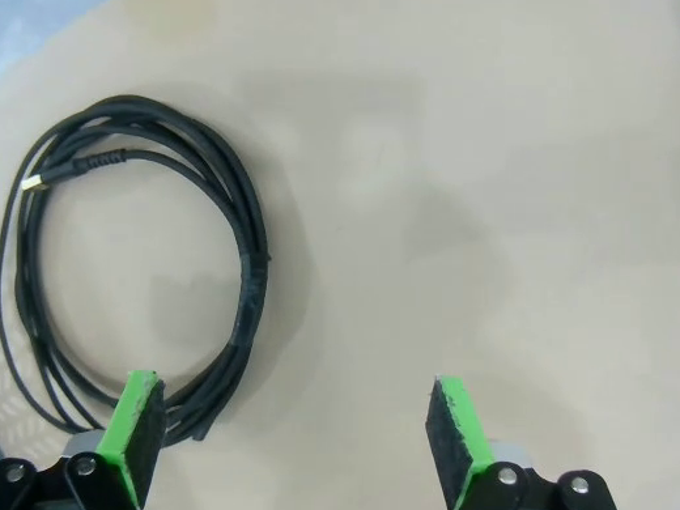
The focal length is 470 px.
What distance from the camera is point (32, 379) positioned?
241 mm

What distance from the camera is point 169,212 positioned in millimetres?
215

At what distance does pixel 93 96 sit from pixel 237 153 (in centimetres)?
8.5

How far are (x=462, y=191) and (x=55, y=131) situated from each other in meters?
0.20

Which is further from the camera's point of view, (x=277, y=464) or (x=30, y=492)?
(x=277, y=464)

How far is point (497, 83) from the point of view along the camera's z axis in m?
0.19

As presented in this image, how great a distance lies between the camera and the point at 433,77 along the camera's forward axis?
0.20m

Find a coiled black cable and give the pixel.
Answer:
(135,276)

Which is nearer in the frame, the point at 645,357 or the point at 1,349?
the point at 645,357

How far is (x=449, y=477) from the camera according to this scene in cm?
10.6

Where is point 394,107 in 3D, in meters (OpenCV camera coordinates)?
(0.024, -0.064, 0.199)

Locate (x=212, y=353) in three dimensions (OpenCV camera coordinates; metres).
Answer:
(-0.062, 0.048, 0.225)

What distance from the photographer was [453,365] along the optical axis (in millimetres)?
215

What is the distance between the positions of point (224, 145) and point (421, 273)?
0.10 m

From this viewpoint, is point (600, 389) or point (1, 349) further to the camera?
point (1, 349)

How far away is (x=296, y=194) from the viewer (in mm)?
209

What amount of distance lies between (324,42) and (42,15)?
4.127ft

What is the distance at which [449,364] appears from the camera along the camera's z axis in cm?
21.5
